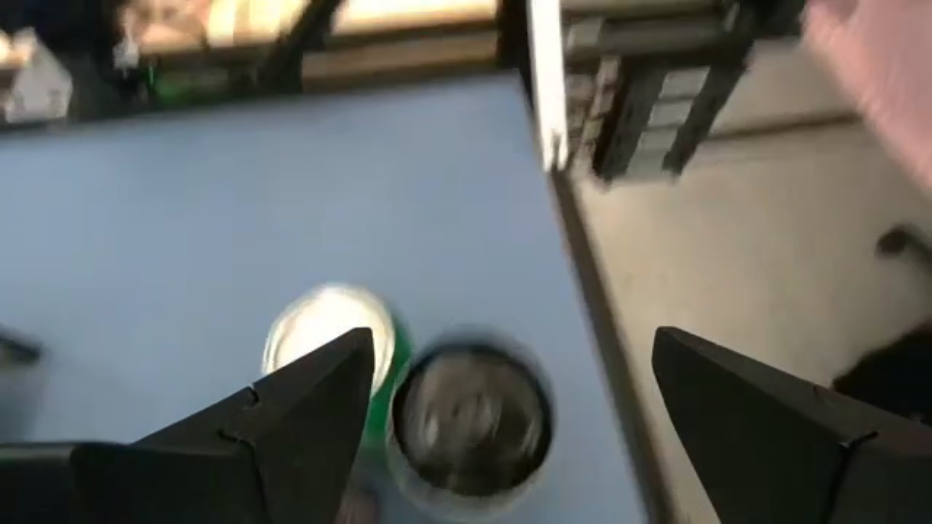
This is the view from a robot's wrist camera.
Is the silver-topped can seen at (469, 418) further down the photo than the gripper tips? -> yes
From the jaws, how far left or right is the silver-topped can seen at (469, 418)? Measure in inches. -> left: 0.4 in
